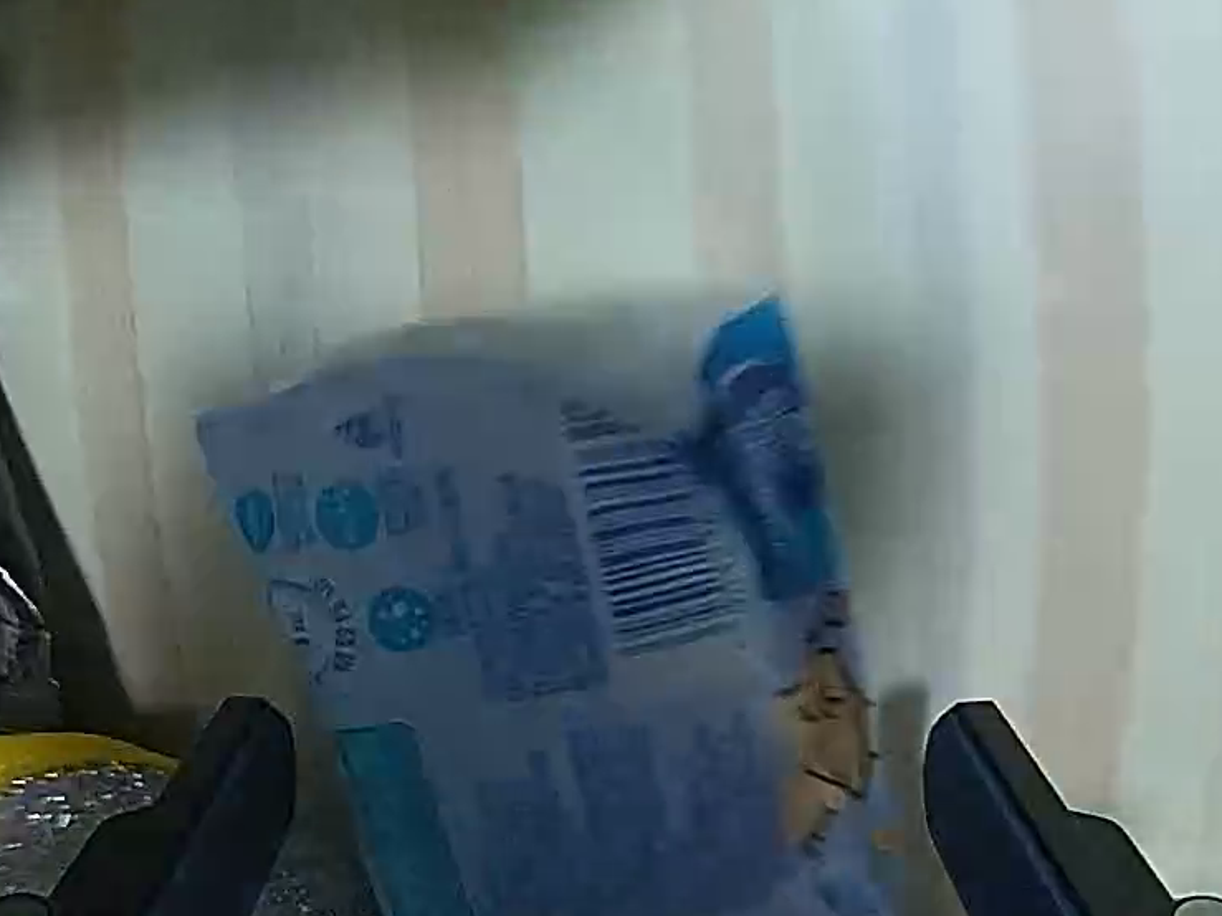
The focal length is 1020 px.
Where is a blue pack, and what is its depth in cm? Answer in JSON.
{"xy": [544, 558], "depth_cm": 11.7}
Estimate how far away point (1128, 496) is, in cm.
12.4
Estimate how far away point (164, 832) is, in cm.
8.0
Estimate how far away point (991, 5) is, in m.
0.117
